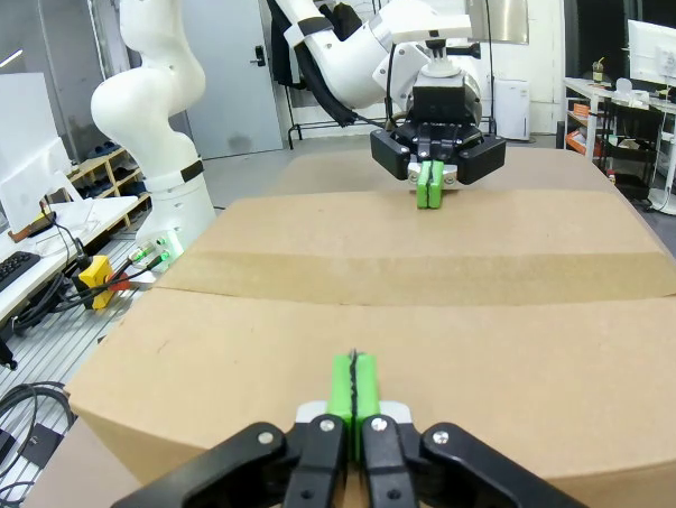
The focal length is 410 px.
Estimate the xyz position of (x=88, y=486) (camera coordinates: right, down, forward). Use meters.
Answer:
(-0.189, 0.174, 0.223)

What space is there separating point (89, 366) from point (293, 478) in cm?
14.7

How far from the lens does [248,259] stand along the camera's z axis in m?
0.258

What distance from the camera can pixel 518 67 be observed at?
3331 mm

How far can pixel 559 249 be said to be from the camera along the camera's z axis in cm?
22.1

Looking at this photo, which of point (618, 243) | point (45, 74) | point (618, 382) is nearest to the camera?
point (618, 382)

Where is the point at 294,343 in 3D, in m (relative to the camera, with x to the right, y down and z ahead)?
(-0.020, 0.041, 0.180)

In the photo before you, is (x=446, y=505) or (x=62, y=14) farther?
(x=62, y=14)

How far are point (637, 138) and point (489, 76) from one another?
168.4 cm

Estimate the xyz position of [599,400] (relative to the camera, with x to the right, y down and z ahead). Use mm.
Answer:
(103, 57, 126)

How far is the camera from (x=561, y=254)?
21.6 cm

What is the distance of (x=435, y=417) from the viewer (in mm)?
135

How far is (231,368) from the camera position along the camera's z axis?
16.9 centimetres

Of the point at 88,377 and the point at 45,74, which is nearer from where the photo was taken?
the point at 88,377

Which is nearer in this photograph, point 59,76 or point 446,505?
point 446,505

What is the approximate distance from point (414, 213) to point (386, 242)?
54mm

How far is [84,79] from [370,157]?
3163 millimetres

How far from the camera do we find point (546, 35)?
310.2cm

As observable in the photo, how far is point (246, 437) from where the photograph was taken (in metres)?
0.096

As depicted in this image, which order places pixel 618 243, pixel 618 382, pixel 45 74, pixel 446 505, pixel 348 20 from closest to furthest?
pixel 446 505, pixel 618 382, pixel 618 243, pixel 45 74, pixel 348 20

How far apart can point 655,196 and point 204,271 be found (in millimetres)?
3062

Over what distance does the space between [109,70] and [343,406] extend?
382.7cm

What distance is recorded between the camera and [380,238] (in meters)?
0.269
